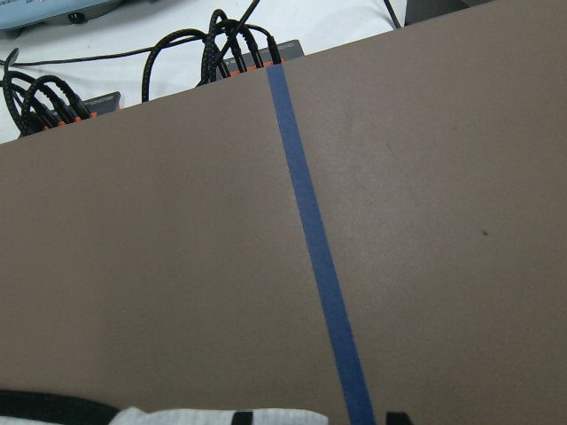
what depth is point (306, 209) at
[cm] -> 21.2 centimeters or so.
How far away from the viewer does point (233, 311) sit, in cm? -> Close to 19.6 centimeters.
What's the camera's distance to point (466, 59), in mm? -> Roughly 237 millimeters from the viewpoint.
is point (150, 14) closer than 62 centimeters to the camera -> yep
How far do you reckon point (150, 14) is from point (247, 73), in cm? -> Roughly 26.8 centimeters.
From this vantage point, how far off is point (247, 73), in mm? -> 260 millimeters from the camera.
